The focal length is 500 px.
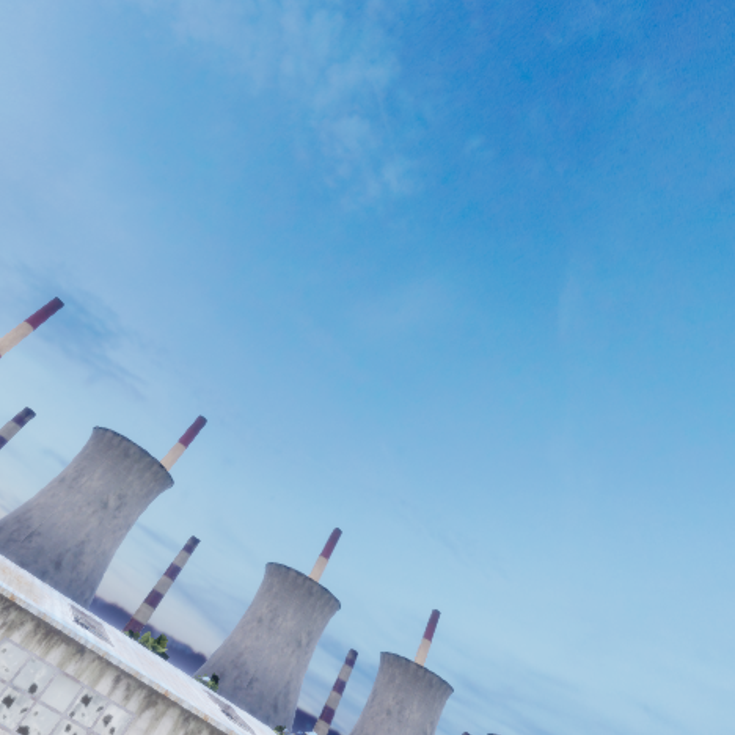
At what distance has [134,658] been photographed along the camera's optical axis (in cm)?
2094

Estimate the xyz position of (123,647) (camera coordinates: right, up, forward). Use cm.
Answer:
(-1070, -1216, 2174)

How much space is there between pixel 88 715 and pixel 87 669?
17282mm

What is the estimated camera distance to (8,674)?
94.7ft

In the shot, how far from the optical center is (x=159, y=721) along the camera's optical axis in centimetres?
1911

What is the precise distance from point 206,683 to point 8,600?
64101 millimetres

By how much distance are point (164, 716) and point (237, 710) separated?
906 cm

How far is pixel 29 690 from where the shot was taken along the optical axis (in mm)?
29208

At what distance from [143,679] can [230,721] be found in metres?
5.24

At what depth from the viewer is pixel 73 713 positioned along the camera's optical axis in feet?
98.7

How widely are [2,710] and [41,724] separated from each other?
2.34m

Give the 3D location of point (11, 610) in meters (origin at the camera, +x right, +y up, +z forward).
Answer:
(-12.60, -8.53, 17.50)

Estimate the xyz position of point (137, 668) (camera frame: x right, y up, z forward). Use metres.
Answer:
(-8.98, -11.62, 19.39)

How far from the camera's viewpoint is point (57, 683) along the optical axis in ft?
98.5

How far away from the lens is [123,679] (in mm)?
18835

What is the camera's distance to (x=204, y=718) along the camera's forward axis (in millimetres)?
19685

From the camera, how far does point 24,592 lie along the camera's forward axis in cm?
1879
